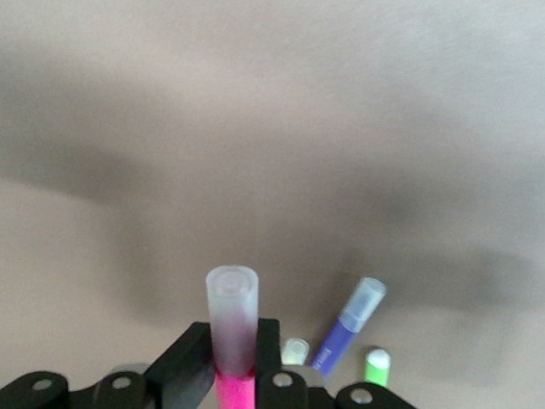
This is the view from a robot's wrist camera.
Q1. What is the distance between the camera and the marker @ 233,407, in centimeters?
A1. 16 cm

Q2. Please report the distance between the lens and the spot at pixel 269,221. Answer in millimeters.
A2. 260 mm

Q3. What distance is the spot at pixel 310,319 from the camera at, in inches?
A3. 12 in

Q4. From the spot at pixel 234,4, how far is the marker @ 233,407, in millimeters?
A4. 158 mm

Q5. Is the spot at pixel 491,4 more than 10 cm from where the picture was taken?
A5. yep

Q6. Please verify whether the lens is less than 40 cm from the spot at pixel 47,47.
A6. yep

